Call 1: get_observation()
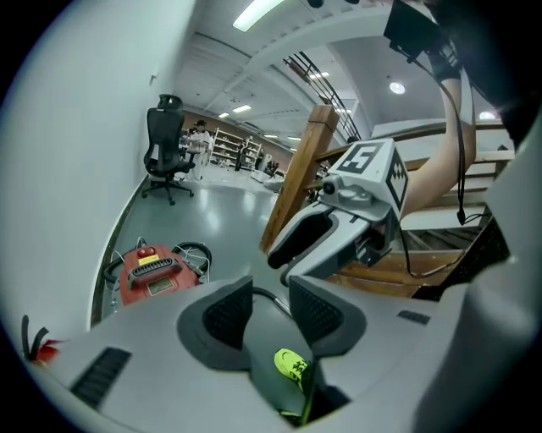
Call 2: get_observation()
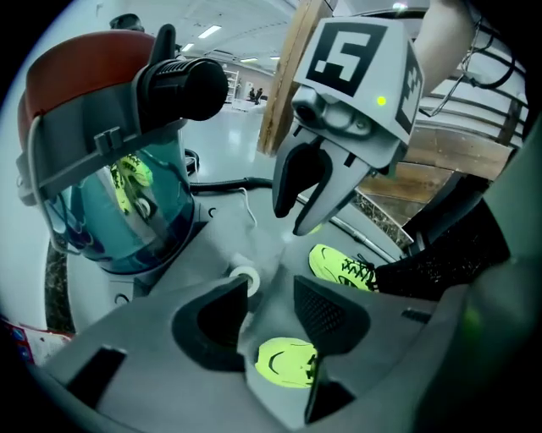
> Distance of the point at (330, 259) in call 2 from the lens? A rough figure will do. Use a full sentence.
In camera coordinates, the point at (330, 259) in call 2 has a depth of 0.4 meters.
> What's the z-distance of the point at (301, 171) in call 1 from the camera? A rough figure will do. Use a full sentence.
Looking through the camera, the point at (301, 171) in call 1 is about 0.8 meters away.
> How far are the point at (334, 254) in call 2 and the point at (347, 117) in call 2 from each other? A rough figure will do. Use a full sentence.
The straight-line distance between the point at (334, 254) in call 2 and the point at (347, 117) in call 2 is 0.4 meters.
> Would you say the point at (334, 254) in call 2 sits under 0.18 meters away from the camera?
nope
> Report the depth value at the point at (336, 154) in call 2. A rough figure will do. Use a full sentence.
The distance between the lens and the point at (336, 154) in call 2 is 0.1 meters.
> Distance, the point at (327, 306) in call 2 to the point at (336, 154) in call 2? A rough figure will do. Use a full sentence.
The point at (336, 154) in call 2 lies at a distance from the point at (327, 306) in call 2 of about 0.1 meters.
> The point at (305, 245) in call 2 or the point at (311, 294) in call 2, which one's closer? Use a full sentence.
The point at (311, 294) in call 2 and the point at (305, 245) in call 2 differ in depth, and the closer of them is the point at (311, 294) in call 2.
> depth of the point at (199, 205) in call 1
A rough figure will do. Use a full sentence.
The picture puts the point at (199, 205) in call 1 at a depth of 1.5 meters.
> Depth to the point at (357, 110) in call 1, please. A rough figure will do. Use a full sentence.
The point at (357, 110) in call 1 appears at a camera distance of 3.6 meters.
